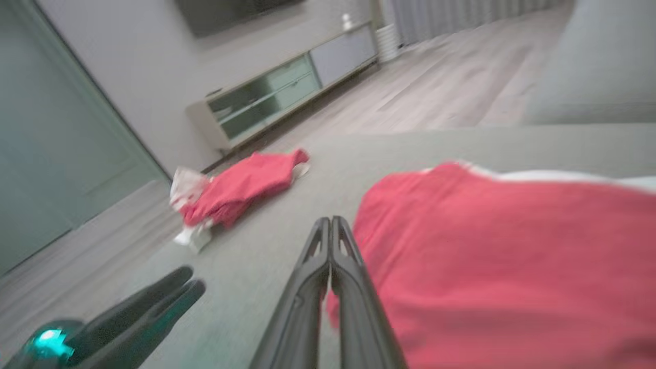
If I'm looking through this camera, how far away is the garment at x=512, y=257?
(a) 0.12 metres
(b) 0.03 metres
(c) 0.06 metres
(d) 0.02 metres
a
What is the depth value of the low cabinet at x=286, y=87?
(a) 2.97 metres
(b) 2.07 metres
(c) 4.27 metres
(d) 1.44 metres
b
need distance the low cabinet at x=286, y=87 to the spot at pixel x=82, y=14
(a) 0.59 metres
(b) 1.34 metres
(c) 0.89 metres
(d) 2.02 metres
b
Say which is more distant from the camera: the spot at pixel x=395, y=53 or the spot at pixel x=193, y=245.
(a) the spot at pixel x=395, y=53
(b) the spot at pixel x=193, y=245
a
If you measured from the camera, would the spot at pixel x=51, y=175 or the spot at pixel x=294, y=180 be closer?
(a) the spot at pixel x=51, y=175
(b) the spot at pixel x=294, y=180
b
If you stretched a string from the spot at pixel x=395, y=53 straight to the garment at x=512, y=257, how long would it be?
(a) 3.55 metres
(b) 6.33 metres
a
